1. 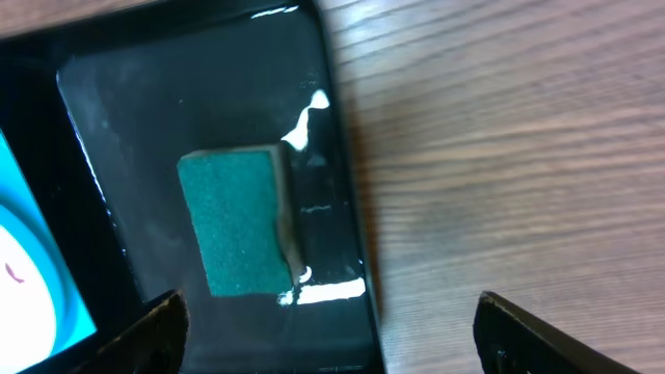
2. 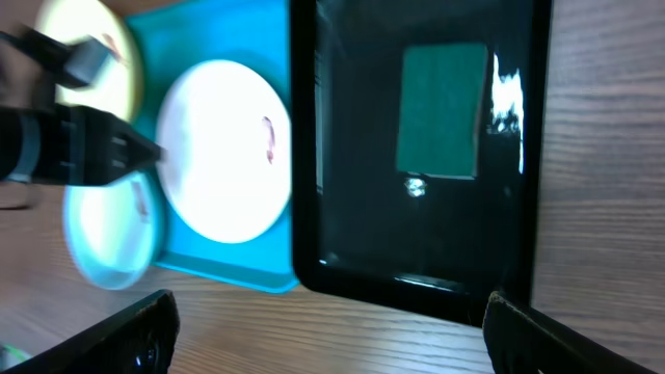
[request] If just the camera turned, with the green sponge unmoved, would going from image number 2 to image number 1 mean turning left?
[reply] No.
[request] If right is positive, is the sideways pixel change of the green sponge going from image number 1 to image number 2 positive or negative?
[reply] Positive.
